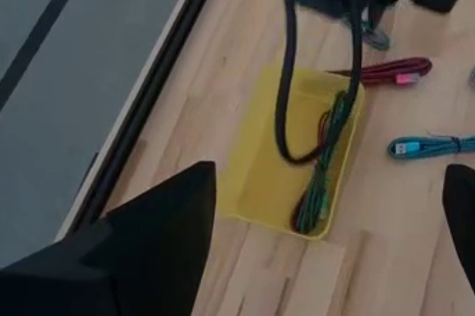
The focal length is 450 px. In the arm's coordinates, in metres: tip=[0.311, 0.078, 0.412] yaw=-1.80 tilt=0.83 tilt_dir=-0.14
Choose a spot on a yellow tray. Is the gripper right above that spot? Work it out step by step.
Yellow tray: at (262, 185)
Spot straight below the gripper: (347, 307)
Gap right in the image ≈ -0.098 m
Gap up in the image ≈ 0.136 m
Image right, in the arm's axes = (cos(yaw), sin(yaw)) = (cos(-1.80), sin(-1.80)) = (-0.227, -0.974)
Image up, in the arm's axes = (-sin(yaw), cos(yaw)) = (0.974, -0.227)
Move = gap right × image right + gap up × image up = -0.098 × (-0.227, -0.974) + 0.136 × (0.974, -0.227) = (0.155, 0.065) m
New position = tip + move = (0.311, 0.078) + (0.155, 0.065) = (0.466, 0.143) m
Distance to move = √(0.155² + 0.065²) = 0.168 m
Lined up (within 0.02 m)? 0.168 ≥ 0.02, so no
